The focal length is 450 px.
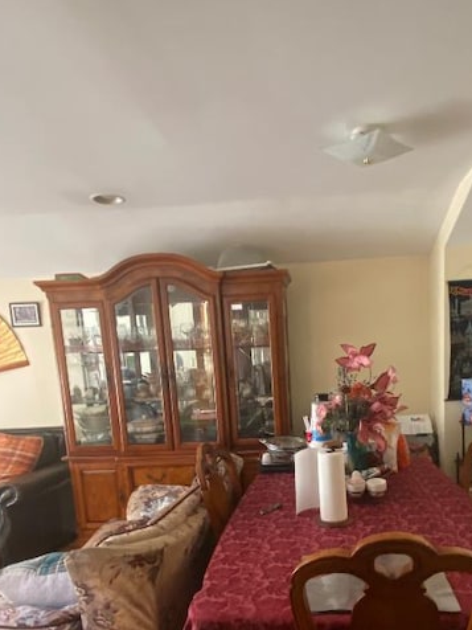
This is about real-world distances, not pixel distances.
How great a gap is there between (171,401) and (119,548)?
1832 mm

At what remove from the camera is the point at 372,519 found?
141cm

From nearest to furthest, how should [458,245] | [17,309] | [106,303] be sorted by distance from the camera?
[458,245]
[106,303]
[17,309]

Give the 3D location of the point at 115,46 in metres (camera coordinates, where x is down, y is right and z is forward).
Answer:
(-0.76, -0.33, 1.62)

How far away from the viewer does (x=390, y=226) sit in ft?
10.1

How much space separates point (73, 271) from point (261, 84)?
2.54 metres

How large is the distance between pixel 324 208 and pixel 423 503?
6.47ft

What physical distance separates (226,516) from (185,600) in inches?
14.2

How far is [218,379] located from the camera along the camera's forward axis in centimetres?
318

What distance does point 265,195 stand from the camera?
281 centimetres

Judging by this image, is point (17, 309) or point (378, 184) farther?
point (17, 309)

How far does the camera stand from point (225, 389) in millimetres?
3186

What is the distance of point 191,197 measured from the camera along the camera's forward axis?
112 inches

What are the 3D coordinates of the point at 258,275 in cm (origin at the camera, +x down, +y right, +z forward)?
(-22, 18, 316)

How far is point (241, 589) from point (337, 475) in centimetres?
50

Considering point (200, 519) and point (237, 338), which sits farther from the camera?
point (237, 338)

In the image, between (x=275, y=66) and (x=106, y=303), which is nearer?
(x=275, y=66)

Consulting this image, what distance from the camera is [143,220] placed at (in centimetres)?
321

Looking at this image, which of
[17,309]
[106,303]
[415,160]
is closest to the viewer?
[415,160]

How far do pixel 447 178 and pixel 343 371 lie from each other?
4.34 ft

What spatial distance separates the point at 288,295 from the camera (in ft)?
11.8

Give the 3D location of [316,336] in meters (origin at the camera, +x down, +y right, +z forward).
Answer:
(0.20, 0.66, 3.52)

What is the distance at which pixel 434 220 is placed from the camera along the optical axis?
9.66 feet
